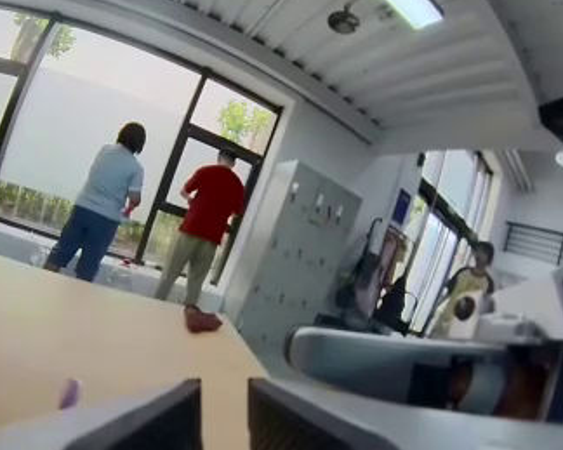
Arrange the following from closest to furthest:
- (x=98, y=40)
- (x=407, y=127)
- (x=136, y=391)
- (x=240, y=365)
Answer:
(x=136, y=391)
(x=240, y=365)
(x=98, y=40)
(x=407, y=127)

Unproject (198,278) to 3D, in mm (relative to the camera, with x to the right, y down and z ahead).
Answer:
(-670, 445, 2051)

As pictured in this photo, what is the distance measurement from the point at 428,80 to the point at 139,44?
2557mm

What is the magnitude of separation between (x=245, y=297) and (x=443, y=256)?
451.8 centimetres

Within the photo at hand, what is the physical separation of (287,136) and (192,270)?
1623mm

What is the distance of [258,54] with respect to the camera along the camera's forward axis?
2236 millimetres

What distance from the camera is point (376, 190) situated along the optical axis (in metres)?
3.358

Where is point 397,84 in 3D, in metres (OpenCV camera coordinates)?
(1.075, -1.255, 2.262)

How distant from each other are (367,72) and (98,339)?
270.2 cm

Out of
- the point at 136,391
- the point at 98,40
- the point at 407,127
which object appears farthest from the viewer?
the point at 407,127

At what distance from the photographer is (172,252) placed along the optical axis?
195.5cm

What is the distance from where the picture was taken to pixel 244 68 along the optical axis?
7.550 ft

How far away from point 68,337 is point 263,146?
2.661 m

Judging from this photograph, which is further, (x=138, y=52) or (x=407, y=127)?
(x=407, y=127)

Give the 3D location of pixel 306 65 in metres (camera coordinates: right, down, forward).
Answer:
(0.297, -1.541, 2.425)

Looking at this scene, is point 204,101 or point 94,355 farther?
point 204,101

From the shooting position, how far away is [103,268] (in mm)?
1749

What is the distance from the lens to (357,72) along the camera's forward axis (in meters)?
2.302

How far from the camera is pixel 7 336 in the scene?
0.947ft

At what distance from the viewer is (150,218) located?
2.255 meters

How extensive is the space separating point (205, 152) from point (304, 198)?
107.3cm

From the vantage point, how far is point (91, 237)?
145.5 cm

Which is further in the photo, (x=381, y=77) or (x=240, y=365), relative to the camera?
(x=381, y=77)
